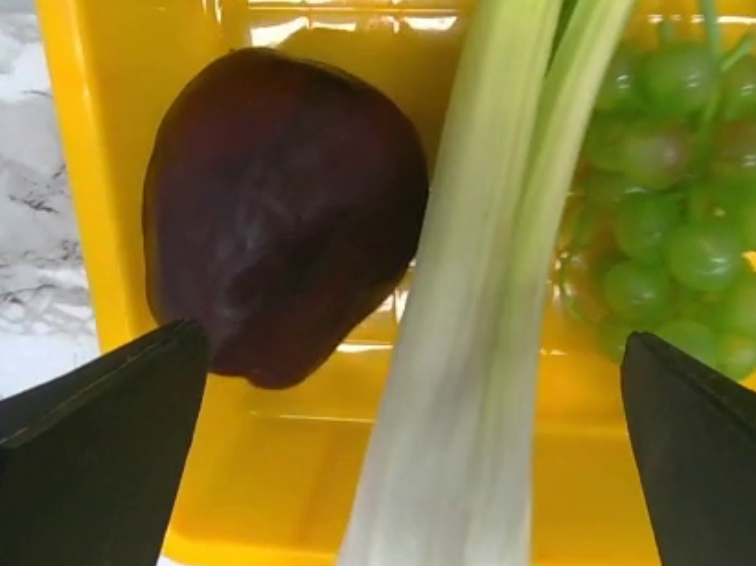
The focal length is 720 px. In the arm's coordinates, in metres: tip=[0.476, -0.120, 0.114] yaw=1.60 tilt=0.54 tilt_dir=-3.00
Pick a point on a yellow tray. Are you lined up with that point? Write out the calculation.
Yellow tray: at (103, 85)
Spot straight below the gripper: (415, 322)
Error right in the image ≈ -0.075 m
Error up in the image ≈ 0.050 m
Image right, in the arm's axes = (cos(yaw), sin(yaw)) = (cos(1.60), sin(1.60)) = (-0.029, 1.000)
Image up, in the arm's axes = (-sin(yaw), cos(yaw)) = (-1.000, -0.029)
Move = error right × image right + error up × image up = -0.075 × (-0.029, 1.000) + 0.050 × (-1.000, -0.029) = (-0.048, -0.076) m
New position = tip + move = (0.476, -0.120) + (-0.048, -0.076) = (0.428, -0.196) m
Length of the move = √((-0.048)² + (-0.076)²) = 0.090 m
Lined up (within 0.02 m)? 0.090 ≥ 0.02, so no
